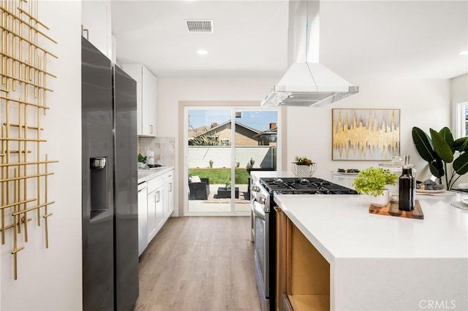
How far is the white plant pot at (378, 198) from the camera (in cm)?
146.5
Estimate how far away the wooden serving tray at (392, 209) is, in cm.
140.2
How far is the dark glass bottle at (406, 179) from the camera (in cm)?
139.9
